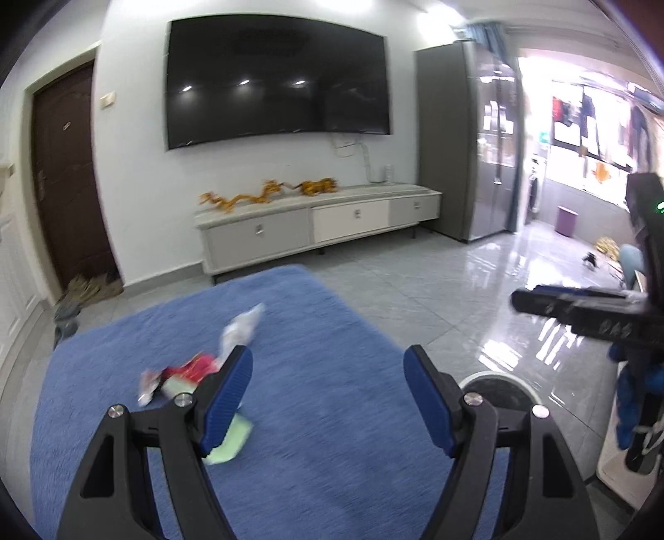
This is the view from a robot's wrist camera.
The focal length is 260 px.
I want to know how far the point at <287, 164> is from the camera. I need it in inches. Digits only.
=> 59.1
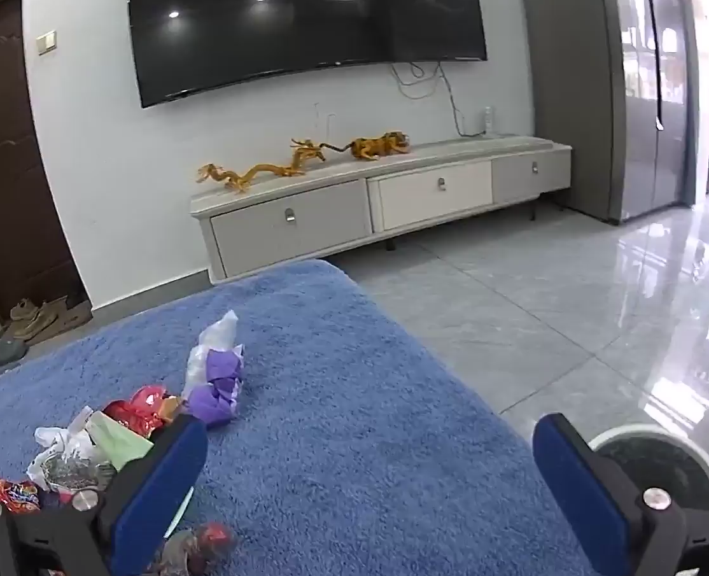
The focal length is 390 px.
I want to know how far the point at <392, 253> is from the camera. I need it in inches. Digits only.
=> 64.8
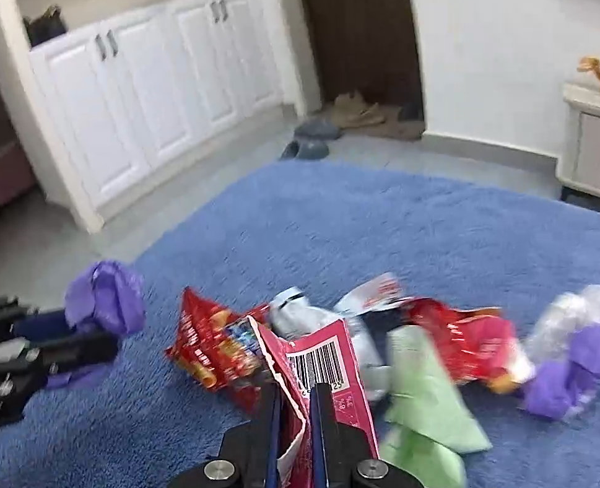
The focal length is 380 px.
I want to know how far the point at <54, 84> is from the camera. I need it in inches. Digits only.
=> 52.2
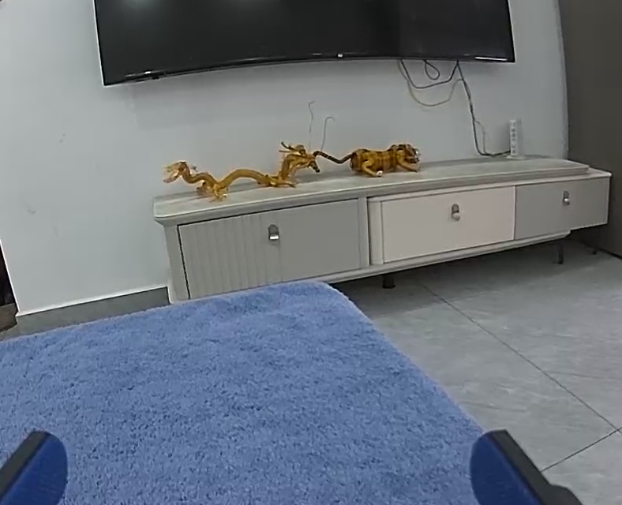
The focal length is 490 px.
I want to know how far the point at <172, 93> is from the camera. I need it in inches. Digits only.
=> 59.0
